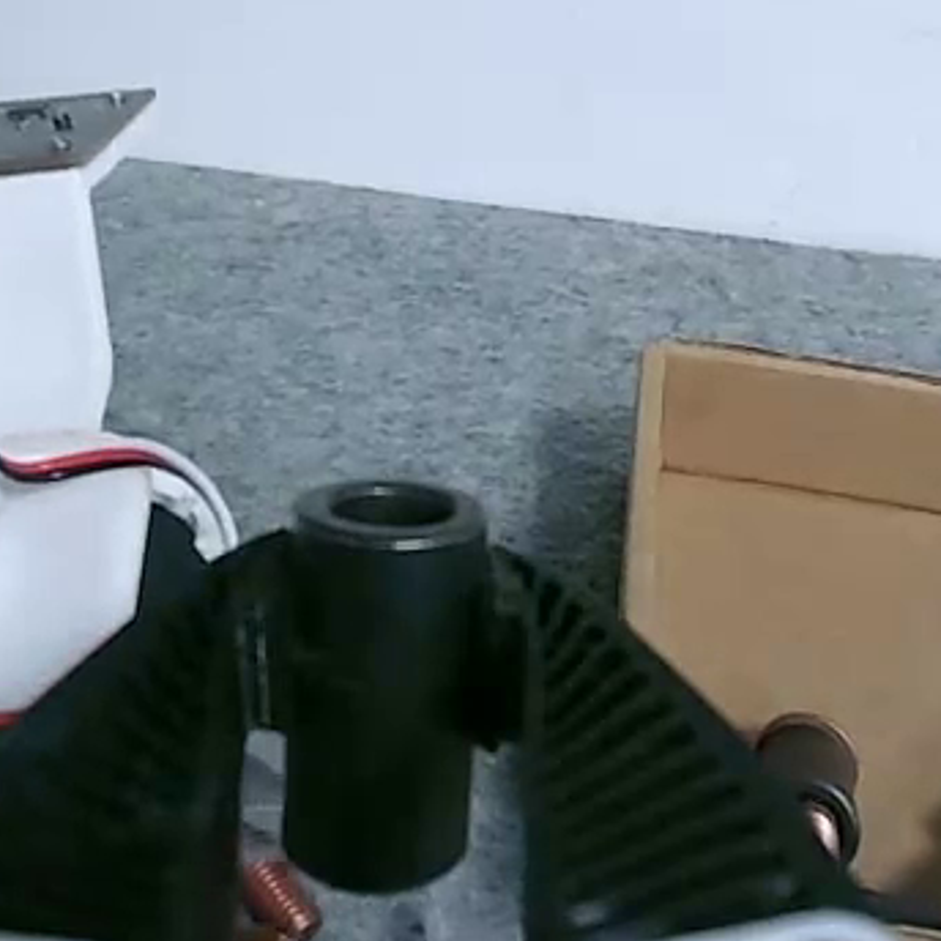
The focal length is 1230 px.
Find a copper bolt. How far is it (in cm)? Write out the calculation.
Pixel: (274, 895)
Edge pixels: (254, 863), (302, 939)
Span in the image = sqrt((302 - 254)**2 + (939 - 863)**2) = 90 px
Physical span ~ 1.5 cm
Distance = focal length * physical span / span in the image = 1230 * 1.5 / 90 = 20.5 cm
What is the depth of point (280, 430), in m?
0.338
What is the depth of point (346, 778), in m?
0.118
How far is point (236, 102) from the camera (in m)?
0.457
